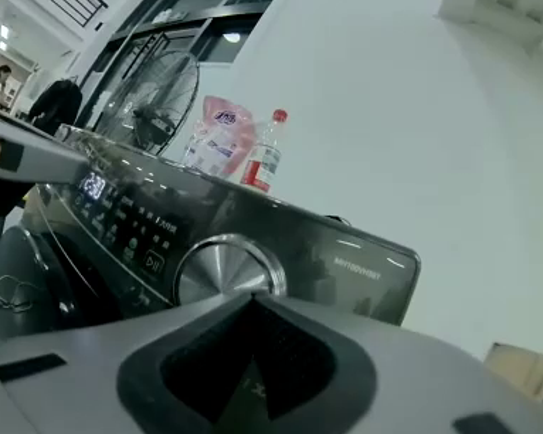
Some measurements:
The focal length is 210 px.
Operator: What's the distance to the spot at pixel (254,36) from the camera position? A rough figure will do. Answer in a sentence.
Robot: The spot at pixel (254,36) sits about 1116mm away.
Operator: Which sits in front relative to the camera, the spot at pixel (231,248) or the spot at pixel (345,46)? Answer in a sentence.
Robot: That's the spot at pixel (231,248).
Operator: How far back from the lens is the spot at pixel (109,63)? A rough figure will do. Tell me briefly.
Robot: 2263mm.
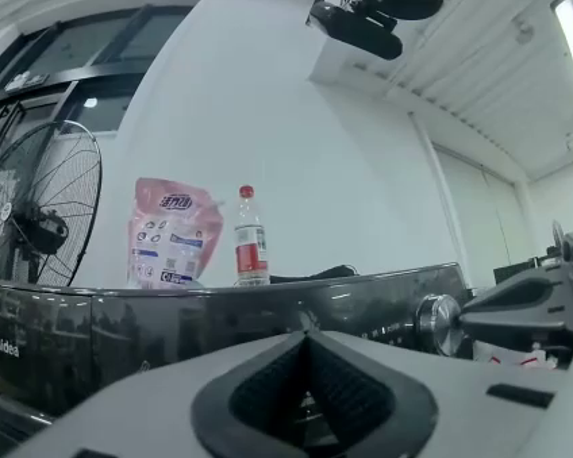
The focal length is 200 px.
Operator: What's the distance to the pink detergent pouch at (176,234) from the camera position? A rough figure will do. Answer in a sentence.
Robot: The pink detergent pouch at (176,234) sits about 398mm away.
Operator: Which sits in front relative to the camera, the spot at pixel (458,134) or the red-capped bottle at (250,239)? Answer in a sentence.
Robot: That's the red-capped bottle at (250,239).
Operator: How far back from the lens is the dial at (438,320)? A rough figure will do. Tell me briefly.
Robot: 142mm.
